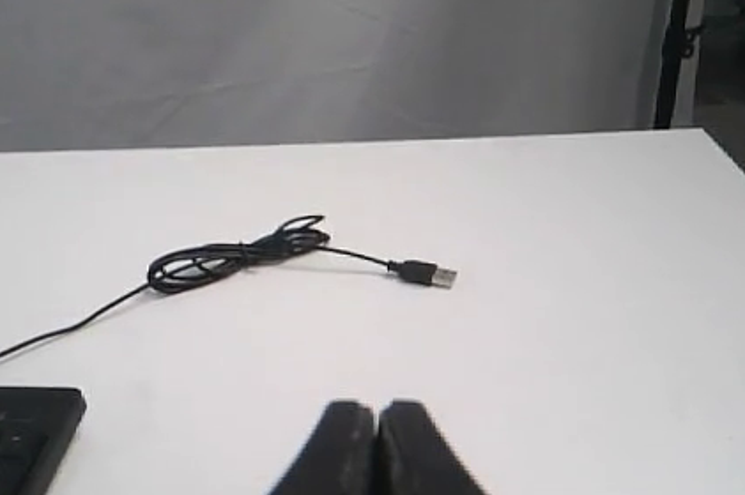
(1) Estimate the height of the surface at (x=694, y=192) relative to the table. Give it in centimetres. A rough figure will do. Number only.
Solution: 0
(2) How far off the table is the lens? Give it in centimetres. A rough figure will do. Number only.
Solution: 27
